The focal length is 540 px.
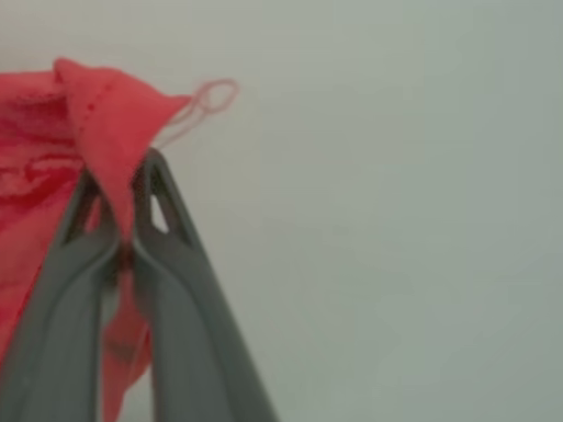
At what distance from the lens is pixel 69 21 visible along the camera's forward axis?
0.824ft

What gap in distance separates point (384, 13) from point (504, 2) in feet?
0.15

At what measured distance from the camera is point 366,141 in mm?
282

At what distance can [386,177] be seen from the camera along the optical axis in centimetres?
29.4

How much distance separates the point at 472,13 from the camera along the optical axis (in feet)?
0.80

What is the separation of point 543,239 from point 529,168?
4.3 centimetres

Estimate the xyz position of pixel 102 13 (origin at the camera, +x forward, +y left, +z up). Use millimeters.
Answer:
(244, 85, 97)

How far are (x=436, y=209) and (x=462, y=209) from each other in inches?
0.45

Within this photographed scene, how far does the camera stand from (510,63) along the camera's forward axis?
0.842 ft

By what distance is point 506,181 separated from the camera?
0.952 ft

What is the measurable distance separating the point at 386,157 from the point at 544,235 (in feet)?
0.28

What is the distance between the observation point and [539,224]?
0.30 metres

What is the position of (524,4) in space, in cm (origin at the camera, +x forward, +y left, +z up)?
(24.6, -9.8, 8.6)

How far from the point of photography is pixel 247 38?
25.0 cm

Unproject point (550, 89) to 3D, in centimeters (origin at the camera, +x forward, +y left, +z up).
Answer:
(26.3, -11.1, 5.4)

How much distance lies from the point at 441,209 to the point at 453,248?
2.7 centimetres

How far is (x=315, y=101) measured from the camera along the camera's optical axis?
0.883 ft
